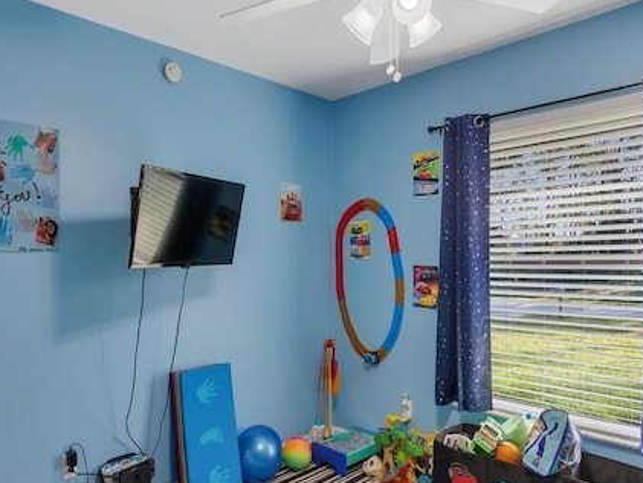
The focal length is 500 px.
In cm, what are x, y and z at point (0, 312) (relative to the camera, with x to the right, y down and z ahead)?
(-141, 32, 222)

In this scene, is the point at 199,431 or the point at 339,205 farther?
the point at 339,205

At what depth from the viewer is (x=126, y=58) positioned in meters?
2.67

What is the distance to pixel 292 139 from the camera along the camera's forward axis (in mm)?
3465

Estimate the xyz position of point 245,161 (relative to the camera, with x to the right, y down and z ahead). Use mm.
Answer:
(-480, -502, 3186)

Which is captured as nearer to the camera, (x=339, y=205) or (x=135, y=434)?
(x=135, y=434)

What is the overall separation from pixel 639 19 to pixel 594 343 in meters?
1.54

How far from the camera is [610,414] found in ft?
7.75

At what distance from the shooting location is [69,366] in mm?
2412

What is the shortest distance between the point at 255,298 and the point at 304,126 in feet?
4.16

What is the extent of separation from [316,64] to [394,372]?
79.4 inches

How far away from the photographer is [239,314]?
3109 mm

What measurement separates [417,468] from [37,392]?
6.77 feet

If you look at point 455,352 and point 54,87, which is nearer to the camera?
point 54,87

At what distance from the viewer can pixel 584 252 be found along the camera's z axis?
8.07ft

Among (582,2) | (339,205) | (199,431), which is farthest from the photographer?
(339,205)

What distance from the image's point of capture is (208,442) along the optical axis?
274 centimetres

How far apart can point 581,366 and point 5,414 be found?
274 cm

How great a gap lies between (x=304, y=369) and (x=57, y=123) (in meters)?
2.13

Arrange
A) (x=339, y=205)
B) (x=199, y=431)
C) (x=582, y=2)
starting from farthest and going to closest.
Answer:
(x=339, y=205), (x=199, y=431), (x=582, y=2)

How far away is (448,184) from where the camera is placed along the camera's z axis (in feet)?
9.51

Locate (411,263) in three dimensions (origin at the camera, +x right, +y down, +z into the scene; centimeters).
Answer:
(58, 15, 318)

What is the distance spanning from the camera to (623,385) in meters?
2.31
